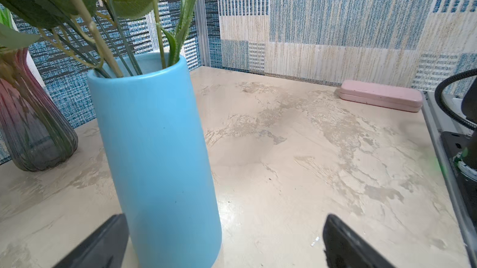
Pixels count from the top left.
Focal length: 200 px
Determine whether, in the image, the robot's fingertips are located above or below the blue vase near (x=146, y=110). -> Below.
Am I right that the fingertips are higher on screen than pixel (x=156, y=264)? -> Yes.
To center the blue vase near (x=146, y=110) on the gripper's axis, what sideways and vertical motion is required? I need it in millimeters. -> Left 50 mm / up 26 mm.
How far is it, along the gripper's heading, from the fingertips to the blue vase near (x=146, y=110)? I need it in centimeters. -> 6.1 cm.
